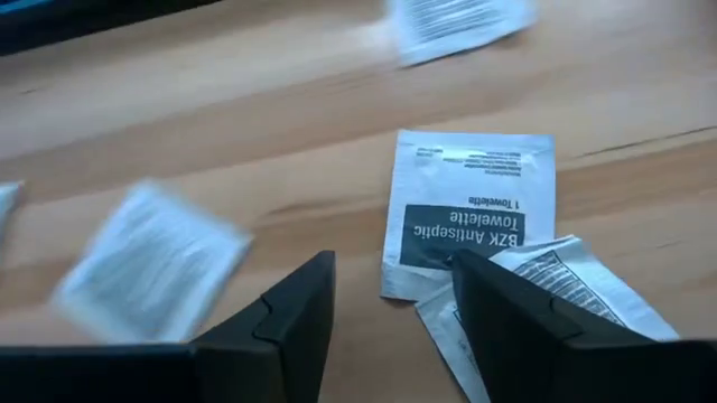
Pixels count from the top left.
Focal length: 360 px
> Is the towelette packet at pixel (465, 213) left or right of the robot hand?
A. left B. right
B.
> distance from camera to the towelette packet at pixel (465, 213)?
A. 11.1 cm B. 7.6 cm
A.
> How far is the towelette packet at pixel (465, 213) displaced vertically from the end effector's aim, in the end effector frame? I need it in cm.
1.4 cm up
